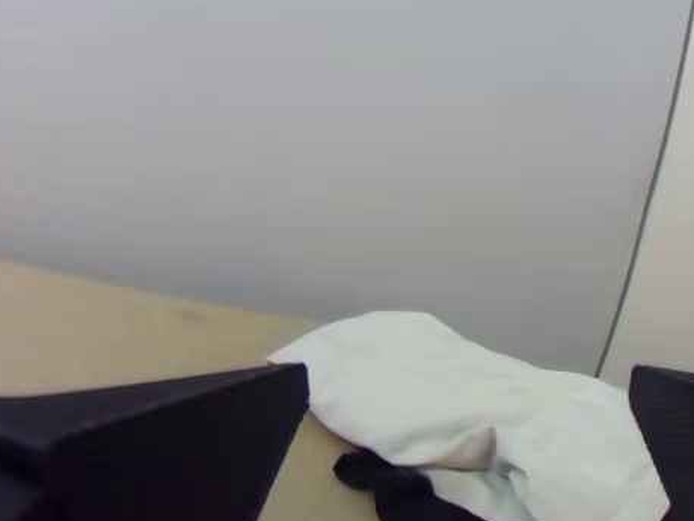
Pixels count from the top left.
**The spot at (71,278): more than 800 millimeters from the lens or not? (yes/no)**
no

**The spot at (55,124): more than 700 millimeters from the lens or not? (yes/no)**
no

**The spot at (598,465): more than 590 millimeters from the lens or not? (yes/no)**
no

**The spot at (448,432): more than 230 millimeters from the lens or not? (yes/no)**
yes

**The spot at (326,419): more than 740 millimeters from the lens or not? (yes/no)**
no

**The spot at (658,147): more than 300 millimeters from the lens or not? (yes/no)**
yes

